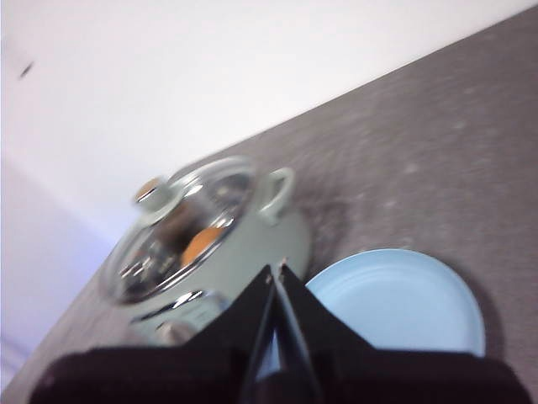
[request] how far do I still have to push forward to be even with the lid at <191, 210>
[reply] 15.5in.
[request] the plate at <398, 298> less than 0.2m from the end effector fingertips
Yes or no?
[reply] no
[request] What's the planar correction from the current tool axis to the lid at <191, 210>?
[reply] It's 4.8in to the left and 5.6in down in the gripper's frame.
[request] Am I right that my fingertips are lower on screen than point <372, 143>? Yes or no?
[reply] Yes.
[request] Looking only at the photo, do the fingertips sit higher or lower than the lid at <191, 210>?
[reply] The fingertips are lower in the photo.
